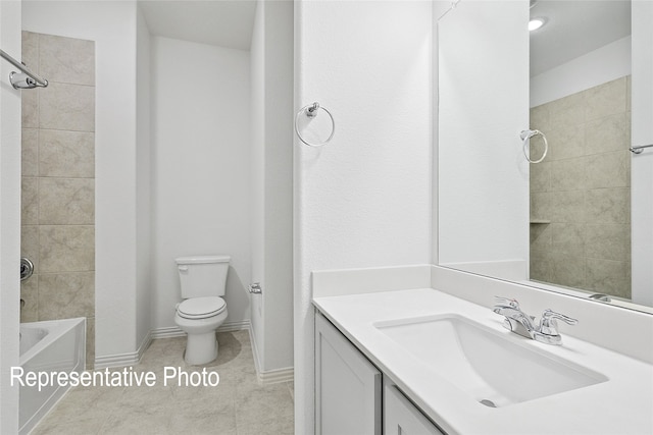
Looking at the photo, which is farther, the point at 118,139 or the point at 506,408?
the point at 118,139

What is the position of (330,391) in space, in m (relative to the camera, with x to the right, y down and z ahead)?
(0.01, 0.58, 1.04)

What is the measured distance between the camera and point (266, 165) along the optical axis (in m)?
1.98

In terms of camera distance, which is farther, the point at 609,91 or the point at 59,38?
the point at 59,38

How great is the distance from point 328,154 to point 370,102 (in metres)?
0.29

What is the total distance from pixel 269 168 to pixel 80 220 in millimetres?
1401

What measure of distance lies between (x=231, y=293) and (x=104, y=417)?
4.45 ft

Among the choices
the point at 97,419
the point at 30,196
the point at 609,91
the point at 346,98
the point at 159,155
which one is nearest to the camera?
the point at 609,91

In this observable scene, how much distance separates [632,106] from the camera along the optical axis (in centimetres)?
76

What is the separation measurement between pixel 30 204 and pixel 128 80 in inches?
41.9

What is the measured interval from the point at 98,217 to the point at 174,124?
1.06 m

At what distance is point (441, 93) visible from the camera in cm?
133

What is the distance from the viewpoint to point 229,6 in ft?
7.77

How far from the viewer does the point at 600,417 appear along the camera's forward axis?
493 millimetres

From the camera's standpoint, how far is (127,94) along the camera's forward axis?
7.37 feet

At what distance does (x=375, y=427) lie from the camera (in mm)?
715

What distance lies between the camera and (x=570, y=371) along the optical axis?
2.26ft

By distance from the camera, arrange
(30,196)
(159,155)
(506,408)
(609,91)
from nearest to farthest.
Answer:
(506,408)
(609,91)
(30,196)
(159,155)

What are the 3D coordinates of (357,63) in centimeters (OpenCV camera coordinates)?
(13, -62, 126)

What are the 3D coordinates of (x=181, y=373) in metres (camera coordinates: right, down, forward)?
(-1.02, 1.09, 2.17)

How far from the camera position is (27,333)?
203cm

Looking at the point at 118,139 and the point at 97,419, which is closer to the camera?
the point at 97,419

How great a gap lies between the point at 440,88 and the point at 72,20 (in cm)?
251
